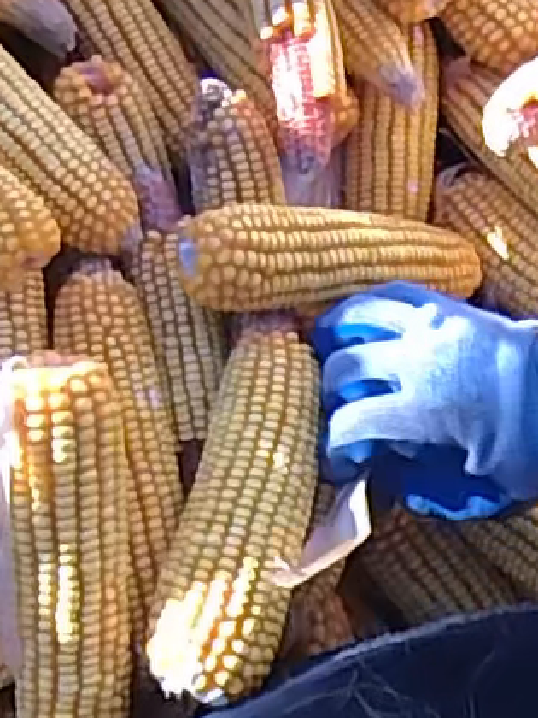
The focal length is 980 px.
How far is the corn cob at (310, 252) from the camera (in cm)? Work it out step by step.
Edges: (178, 262), (473, 244)
True size ≈ 15.6 cm
Apparent size = sqrt((473 - 178)^2 + (262 - 244)^2) = 296 px
Distance from the camera = focal length * true size / apparent size = 980 * 15.6 / 296 = 51.6 cm
